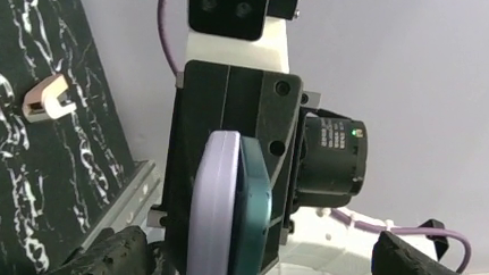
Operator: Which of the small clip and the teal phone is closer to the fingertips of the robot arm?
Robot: teal phone
